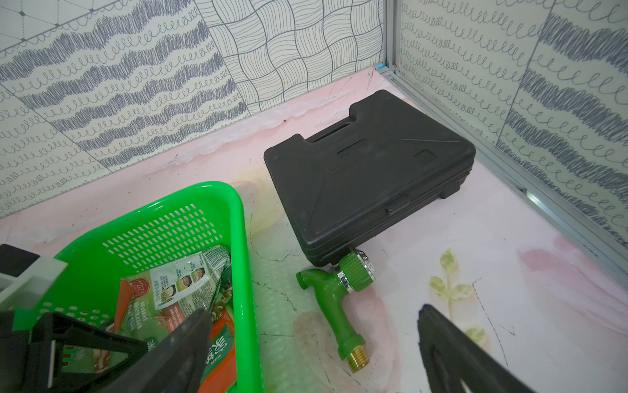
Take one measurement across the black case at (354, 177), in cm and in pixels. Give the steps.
Physical span ≈ 22.6 cm
Edges: (286, 214), (448, 128)
Apparent span = √((448 − 286)² + (214 − 128)²) = 183 px
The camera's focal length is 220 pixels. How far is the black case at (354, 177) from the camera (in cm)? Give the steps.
Depth = focal length × physical span / apparent span = 220 × 22.6 / 183 = 27.2 cm
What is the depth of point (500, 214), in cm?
26.4
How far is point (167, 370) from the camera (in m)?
0.07
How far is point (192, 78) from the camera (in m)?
0.51
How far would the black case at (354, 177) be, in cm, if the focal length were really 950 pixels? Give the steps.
Depth = focal length × physical span / apparent span = 950 × 22.6 / 183 = 117.3 cm
